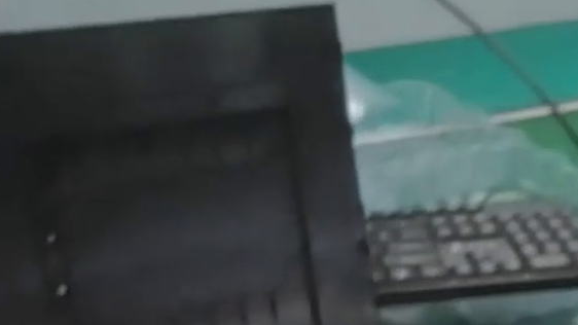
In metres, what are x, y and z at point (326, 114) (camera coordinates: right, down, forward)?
(0.023, -0.028, 0.457)

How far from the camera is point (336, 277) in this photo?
46.6 cm

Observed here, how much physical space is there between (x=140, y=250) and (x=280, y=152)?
9.8 cm

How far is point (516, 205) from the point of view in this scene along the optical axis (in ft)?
2.130

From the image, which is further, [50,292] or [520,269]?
[520,269]

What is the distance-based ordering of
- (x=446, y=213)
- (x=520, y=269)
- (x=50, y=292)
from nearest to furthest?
1. (x=50, y=292)
2. (x=520, y=269)
3. (x=446, y=213)

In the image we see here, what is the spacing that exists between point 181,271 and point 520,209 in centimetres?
33.7

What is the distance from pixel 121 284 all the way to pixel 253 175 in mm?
97

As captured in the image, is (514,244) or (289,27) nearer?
(289,27)

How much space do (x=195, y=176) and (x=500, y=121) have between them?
58.7cm

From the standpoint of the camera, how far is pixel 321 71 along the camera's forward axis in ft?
1.495

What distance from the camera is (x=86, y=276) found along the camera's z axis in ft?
1.346

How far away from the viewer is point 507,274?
0.561 m

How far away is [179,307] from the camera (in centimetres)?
43.2

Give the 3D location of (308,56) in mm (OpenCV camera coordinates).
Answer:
(11, -61, 450)

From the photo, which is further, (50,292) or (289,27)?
(289,27)

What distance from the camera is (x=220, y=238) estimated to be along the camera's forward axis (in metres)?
0.439

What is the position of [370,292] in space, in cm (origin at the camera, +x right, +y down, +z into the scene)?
(5.2, 8.4, 47.8)

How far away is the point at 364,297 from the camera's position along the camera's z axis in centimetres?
47.5

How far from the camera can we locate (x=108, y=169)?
0.405 metres

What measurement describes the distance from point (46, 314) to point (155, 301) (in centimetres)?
5.9

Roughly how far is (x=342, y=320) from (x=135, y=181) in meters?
0.158

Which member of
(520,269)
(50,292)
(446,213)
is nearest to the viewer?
(50,292)
